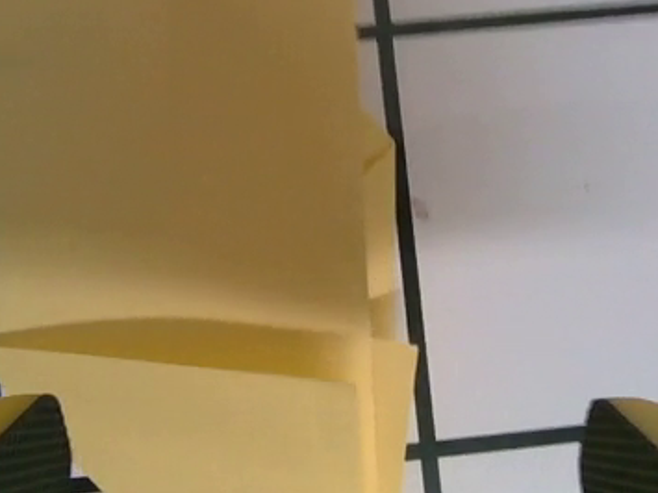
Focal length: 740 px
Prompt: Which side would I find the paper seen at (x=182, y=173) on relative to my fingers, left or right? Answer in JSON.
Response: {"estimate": "left"}

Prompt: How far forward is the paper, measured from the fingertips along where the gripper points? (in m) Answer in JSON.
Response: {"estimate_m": 0.081}

